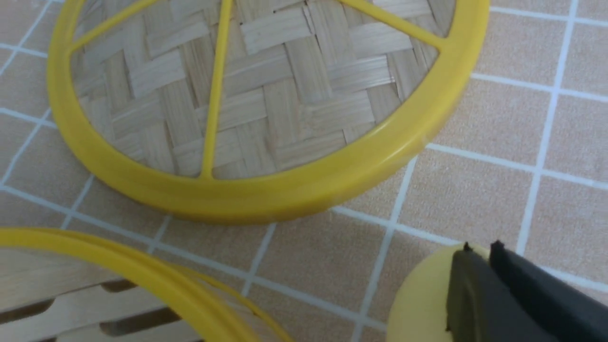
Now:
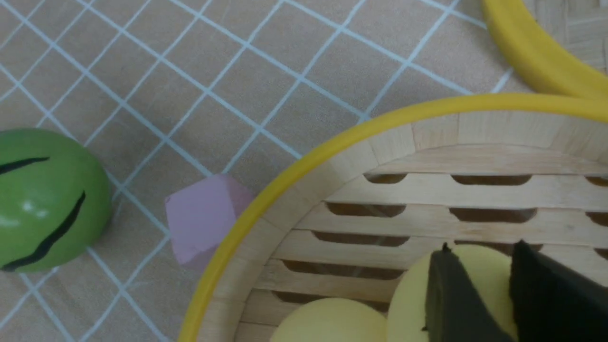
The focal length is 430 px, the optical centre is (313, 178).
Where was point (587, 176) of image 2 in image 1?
[104, 284]
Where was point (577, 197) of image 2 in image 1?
[93, 311]
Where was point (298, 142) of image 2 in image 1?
out of view
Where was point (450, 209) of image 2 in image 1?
out of view
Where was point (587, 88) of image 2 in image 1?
[130, 180]
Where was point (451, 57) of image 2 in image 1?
[50, 166]
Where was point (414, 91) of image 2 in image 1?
[17, 212]
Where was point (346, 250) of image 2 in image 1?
out of view
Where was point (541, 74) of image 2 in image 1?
[98, 173]
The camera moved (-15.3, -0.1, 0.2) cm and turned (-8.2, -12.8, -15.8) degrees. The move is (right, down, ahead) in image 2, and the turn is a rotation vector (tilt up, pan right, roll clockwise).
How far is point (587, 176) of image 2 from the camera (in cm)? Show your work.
In image 1: (104, 284)
Lens distortion: small
Without the rotation = (104, 284) rotated by (8.2, 12.8, 15.8) degrees = (204, 173)
Shift in x = 204 − 587 = -383 px
Pixels from centre = 204 − 313 = -109 px
Depth = (focal length × move right − pixels from centre × move ahead) ÷ shift = (430 × (-15.3) − (-109) × 0.2) ÷ (-383) = (-6579 − (-21.8)) ÷ (-383) = -6557.2 ÷ (-383) = 17.1 cm
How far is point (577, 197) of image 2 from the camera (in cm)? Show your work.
In image 1: (93, 311)
Lens distortion: small
Without the rotation = (93, 311) rotated by (8.2, 12.8, 15.8) degrees = (190, 193)
Shift in x = 190 − 577 = -387 px
Pixels from centre = 190 − 313 = -123 px
Depth = (focal length × move right − pixels from centre × move ahead) ÷ shift = (430 × (-15.3) − (-123) × 0.2) ÷ (-387) = (-6579 − (-24.6)) ÷ (-387) = -6554.4 ÷ (-387) = 16.9 cm
